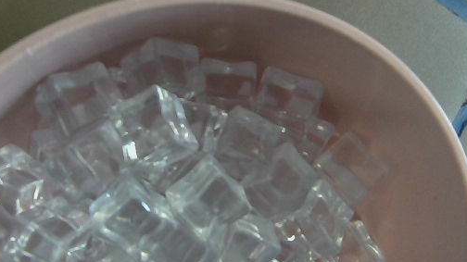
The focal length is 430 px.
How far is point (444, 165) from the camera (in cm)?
15.2
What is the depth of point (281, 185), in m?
0.178
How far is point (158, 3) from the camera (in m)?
0.112
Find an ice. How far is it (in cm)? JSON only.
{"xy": [76, 98], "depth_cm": 15.8}
